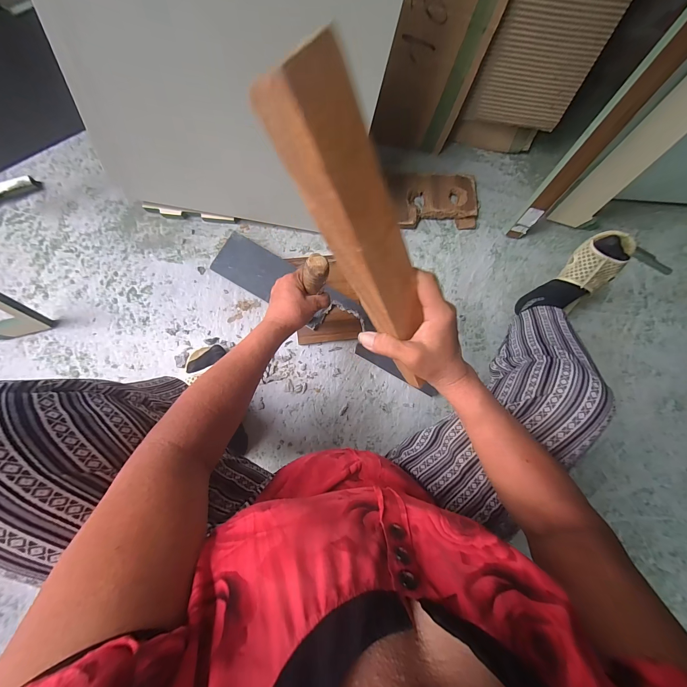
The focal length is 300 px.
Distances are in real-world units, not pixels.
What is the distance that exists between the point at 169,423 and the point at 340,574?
0.189 metres

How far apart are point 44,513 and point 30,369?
1.719 feet

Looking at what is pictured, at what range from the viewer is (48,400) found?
0.245 metres

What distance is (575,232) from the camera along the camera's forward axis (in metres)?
0.759

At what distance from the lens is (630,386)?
2.395ft

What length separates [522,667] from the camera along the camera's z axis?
0.158 meters

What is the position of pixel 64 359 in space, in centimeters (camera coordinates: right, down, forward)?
(-54.6, 3.2, 59.1)

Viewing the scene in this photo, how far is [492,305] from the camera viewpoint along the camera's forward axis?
0.715m

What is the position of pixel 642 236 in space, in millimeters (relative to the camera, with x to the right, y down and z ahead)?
(777, -278, 784)

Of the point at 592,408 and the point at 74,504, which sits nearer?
the point at 74,504

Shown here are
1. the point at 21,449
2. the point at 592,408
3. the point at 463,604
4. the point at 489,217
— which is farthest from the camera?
the point at 489,217

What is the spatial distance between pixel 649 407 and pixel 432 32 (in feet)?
3.103

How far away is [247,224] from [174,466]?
0.558m

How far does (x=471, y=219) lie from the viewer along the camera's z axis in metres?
0.719

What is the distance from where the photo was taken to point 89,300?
1.986 feet

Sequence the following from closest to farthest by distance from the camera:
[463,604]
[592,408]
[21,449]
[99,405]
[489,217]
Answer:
[463,604]
[21,449]
[99,405]
[592,408]
[489,217]

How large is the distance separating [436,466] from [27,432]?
0.410 metres

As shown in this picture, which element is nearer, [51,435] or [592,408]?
[51,435]

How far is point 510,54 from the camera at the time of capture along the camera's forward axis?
587mm

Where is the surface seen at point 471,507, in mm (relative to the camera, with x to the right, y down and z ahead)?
(153, 197, 361)

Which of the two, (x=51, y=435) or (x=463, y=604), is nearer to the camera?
(x=463, y=604)

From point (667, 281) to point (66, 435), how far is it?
3.995ft

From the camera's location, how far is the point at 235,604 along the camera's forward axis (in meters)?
0.157
